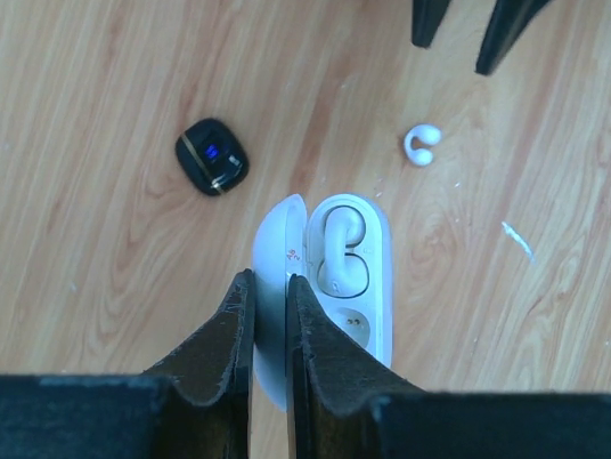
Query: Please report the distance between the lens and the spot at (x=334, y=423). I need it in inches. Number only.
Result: 2.0
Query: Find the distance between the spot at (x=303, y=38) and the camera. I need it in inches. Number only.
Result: 14.3
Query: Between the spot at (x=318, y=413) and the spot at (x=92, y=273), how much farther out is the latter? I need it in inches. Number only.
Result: 11.9
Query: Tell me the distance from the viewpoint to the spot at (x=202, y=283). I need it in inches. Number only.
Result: 14.2
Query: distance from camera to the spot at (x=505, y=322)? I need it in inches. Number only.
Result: 13.4
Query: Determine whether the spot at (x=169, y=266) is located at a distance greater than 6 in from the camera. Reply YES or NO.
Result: YES
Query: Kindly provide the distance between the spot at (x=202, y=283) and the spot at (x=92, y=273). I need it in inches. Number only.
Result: 3.4
